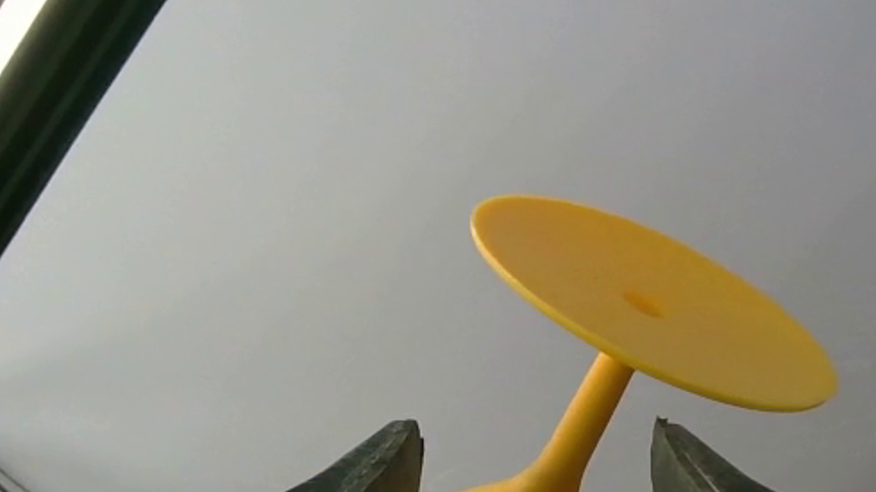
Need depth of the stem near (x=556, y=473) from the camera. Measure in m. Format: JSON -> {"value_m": 0.149}
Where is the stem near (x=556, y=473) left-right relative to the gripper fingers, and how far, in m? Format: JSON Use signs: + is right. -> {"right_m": 0.005}
